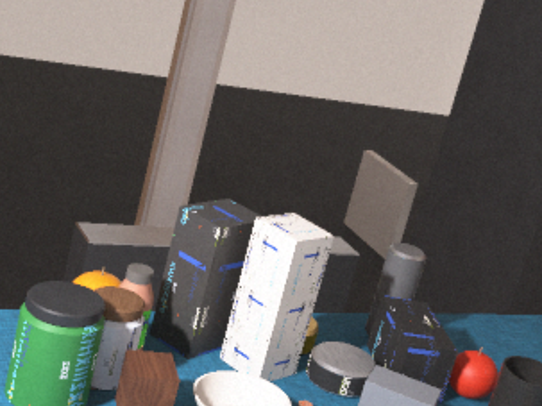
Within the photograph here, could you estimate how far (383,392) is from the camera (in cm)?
122.4

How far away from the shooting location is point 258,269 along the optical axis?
1.269m

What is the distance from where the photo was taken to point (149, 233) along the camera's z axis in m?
2.839

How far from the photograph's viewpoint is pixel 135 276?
124.0cm

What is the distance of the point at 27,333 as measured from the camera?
1.094m

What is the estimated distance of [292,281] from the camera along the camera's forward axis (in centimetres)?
125.0

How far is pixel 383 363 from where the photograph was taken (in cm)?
138.2

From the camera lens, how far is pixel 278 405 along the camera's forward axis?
3.972ft

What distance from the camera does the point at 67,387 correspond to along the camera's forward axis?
111.0cm
